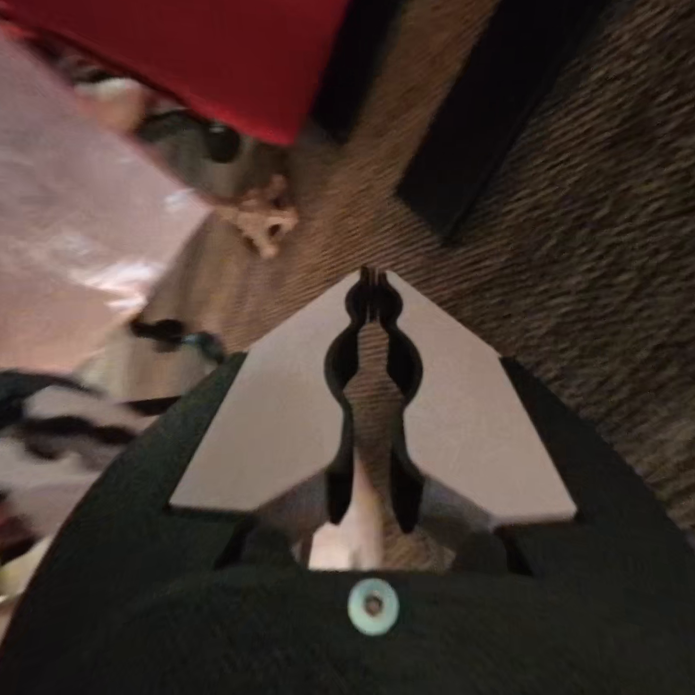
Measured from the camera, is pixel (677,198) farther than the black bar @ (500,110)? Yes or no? no
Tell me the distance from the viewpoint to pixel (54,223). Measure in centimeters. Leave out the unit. 35.1
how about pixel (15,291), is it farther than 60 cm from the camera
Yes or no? no
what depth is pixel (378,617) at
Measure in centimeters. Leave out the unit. 5.5
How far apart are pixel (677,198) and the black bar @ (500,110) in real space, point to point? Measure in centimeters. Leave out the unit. 13.3
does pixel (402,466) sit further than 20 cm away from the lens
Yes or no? no
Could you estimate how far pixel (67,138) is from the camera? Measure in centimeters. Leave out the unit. 34.6
